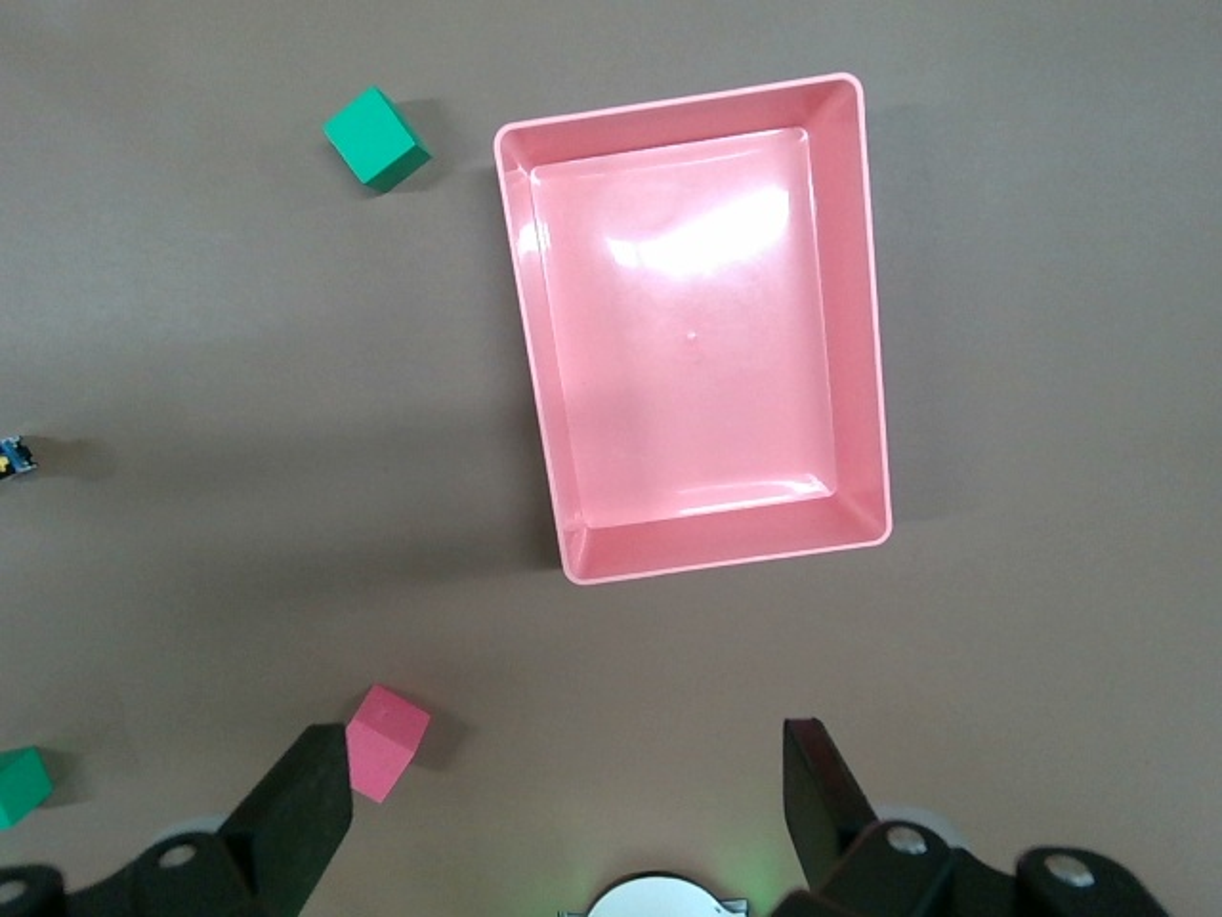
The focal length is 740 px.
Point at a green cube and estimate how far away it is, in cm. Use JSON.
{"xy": [371, 134], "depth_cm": 52.7}
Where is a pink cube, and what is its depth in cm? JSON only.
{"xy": [388, 726], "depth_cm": 63.9}
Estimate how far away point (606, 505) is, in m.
0.638
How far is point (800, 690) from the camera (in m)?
0.674
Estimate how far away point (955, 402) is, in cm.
61.1
